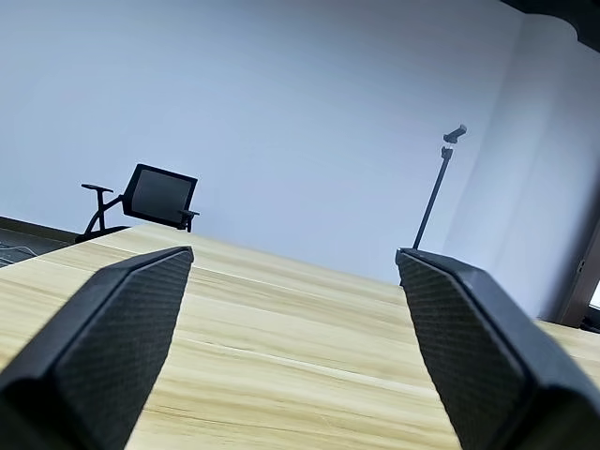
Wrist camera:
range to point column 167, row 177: 69.4 inches
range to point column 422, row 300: 3.2 inches
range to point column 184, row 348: 13.4 inches
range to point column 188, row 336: 14.3 inches
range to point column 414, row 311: 3.4 inches
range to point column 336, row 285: 29.4 inches
